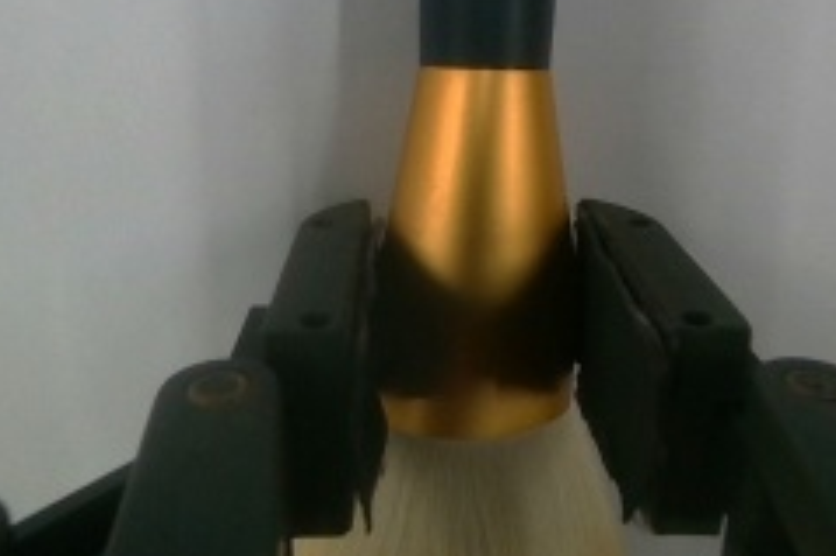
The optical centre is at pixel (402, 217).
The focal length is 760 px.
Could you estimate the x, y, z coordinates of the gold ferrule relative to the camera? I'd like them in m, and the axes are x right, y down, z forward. [0.008, 0.008, 0.083]
